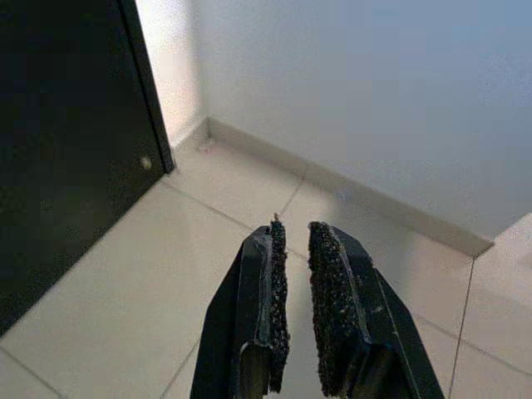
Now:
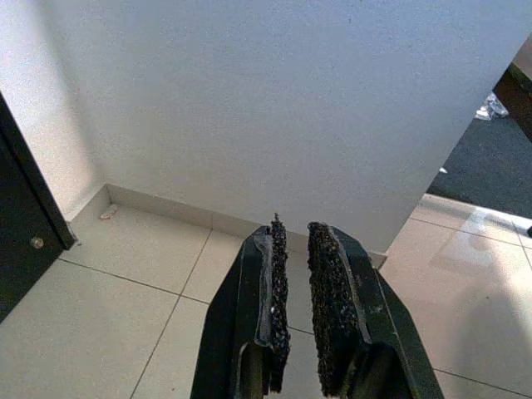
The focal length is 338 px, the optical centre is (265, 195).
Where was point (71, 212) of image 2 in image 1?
[175, 139]
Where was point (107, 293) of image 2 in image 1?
[199, 221]
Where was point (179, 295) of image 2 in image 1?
hidden
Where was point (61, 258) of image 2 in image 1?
[161, 181]
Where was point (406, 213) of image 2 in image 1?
out of view
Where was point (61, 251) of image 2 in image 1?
[162, 174]
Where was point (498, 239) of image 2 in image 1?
out of view
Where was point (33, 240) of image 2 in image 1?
[143, 160]
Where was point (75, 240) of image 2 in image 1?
[175, 167]
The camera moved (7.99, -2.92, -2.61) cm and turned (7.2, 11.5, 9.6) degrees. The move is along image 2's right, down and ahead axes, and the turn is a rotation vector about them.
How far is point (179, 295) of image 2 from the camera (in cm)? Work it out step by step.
In image 1: hidden, so can't triangulate
Estimated depth: about 92.4 cm
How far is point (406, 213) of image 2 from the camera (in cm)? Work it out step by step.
In image 1: out of view, so can't triangulate
Estimated depth: about 86.6 cm
